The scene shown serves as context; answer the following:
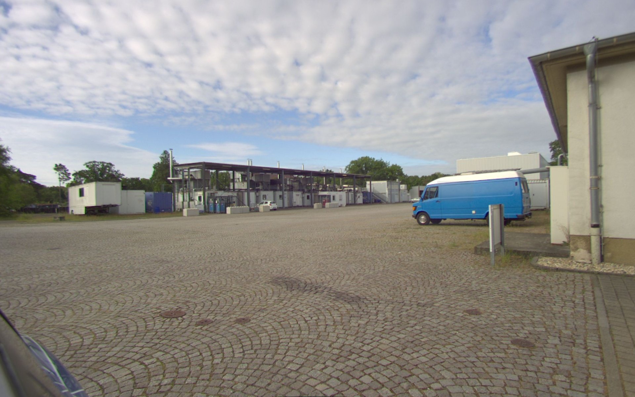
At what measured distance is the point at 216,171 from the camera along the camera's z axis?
185 ft

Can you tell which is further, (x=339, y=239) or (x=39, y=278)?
(x=339, y=239)

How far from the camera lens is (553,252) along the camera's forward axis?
7.55 metres

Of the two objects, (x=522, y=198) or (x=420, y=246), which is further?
(x=522, y=198)

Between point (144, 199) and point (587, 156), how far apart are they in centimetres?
4343

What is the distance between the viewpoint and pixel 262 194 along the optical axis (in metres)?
56.5

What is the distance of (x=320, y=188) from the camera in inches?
3138

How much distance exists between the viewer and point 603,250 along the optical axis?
6.43 metres

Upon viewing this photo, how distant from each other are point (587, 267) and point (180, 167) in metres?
51.3

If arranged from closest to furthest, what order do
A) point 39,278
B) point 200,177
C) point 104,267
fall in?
point 39,278, point 104,267, point 200,177

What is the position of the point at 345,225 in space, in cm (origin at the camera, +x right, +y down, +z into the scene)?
(193, 159, 1923)

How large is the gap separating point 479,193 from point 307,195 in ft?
169

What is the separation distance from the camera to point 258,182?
57.2 m

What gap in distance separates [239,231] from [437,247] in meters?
11.4

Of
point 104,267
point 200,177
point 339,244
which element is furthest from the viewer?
point 200,177

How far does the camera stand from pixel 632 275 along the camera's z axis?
5.58 metres

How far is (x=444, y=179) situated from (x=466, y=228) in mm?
2824

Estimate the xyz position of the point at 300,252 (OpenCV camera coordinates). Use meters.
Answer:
(-0.38, 1.62, 9.94)

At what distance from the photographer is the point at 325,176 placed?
231 ft

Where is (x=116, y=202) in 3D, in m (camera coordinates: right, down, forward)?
(-21.22, 0.55, 35.79)

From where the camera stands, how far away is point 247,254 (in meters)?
10.3

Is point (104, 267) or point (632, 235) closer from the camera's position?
point (632, 235)

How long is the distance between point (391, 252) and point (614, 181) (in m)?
4.95
